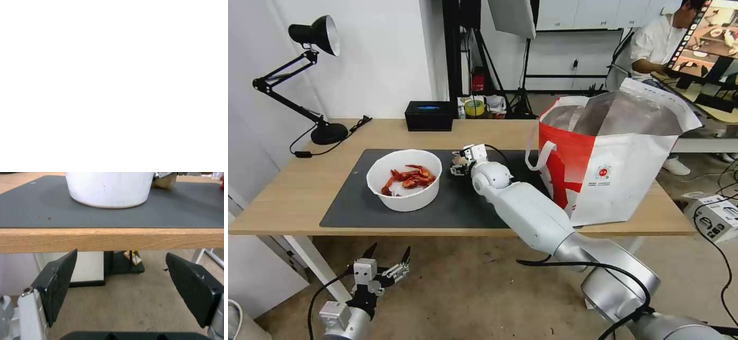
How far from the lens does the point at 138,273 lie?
1229 millimetres

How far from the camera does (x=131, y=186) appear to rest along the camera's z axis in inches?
8.44

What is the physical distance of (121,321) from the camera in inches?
34.74

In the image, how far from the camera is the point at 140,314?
0.926 m

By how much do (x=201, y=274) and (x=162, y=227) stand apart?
12.1cm

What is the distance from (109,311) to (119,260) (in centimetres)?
48.0

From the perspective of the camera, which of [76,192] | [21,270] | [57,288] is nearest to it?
[57,288]

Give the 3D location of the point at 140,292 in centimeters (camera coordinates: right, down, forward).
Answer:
(26.1, 25.2, 108.3)

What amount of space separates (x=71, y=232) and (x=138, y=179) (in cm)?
14.1

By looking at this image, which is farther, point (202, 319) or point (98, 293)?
point (98, 293)

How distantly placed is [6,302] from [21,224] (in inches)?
5.22

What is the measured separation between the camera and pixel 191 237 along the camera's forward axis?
0.193m

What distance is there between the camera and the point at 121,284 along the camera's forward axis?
44.69 inches

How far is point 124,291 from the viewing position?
3.529 feet

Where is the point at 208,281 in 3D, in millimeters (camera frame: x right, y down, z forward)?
(66, 13, 79)

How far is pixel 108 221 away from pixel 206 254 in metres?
1.883

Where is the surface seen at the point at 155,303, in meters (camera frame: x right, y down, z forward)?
(0.378, 0.309, 1.002)

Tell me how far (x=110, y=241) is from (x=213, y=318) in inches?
5.29

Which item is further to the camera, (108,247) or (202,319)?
(108,247)

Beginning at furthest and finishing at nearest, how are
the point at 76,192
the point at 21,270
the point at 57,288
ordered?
1. the point at 21,270
2. the point at 76,192
3. the point at 57,288

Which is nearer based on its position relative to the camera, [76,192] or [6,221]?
[6,221]

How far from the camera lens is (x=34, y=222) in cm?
18.2

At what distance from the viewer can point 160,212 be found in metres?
0.237
